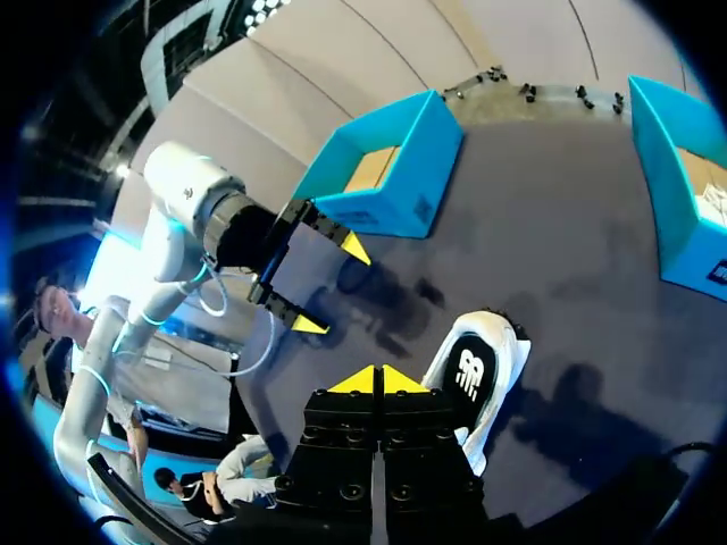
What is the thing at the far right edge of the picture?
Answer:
A blue open box
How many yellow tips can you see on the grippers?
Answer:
There are four yellow tips.
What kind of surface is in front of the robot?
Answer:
A dark grey tabletop
Estimate the camera's range to the point at (540, 232). [centimetres] Tell me briefly.
Answer:
Maybe 29.3 centimeters.
Who's closer to the camera, the point at (476, 379) or the point at (486, 413)? Answer in a sentence.
Answer:
I'd say the point at (486, 413).
